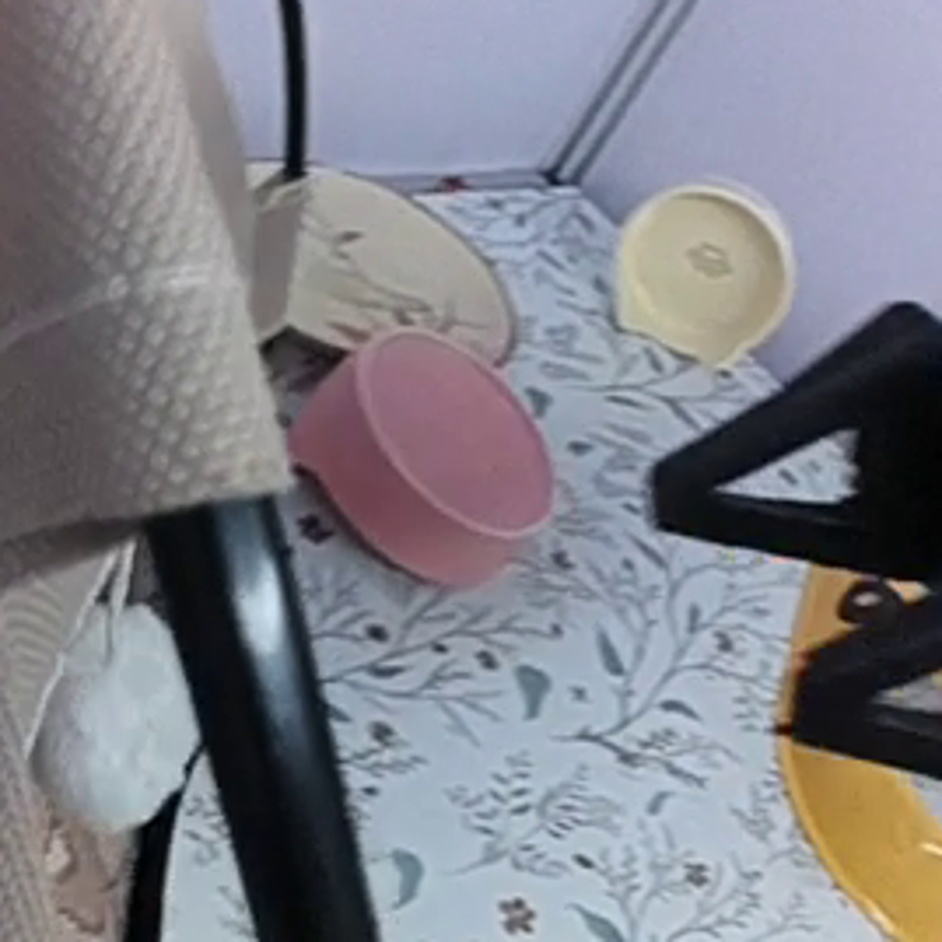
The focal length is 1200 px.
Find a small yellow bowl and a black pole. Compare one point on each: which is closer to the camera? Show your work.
Small yellow bowl: pixel (709, 260), depth ≈ 81.5 cm
Black pole: pixel (271, 775), depth ≈ 5.7 cm
Compare the depths: 5.7 < 81.5
Closer: black pole
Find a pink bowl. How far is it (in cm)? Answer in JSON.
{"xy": [428, 453], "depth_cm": 54.0}
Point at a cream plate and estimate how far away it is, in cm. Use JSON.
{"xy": [393, 257], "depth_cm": 72.8}
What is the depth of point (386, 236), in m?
0.735
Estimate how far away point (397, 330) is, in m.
0.571
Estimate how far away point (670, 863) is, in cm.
51.1
